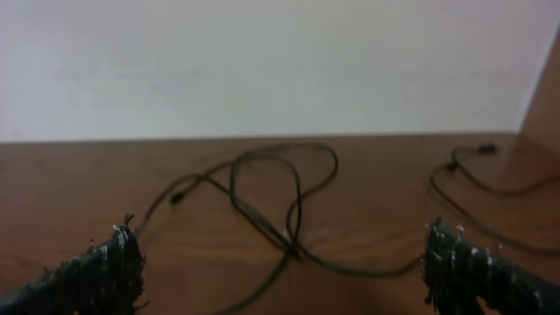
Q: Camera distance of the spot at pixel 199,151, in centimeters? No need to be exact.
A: 57 cm
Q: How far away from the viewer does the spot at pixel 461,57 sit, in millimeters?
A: 573 mm
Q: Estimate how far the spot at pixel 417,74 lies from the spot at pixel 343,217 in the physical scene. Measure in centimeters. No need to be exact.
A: 38 cm
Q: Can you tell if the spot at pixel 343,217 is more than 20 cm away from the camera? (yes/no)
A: yes
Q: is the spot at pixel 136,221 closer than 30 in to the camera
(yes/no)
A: yes
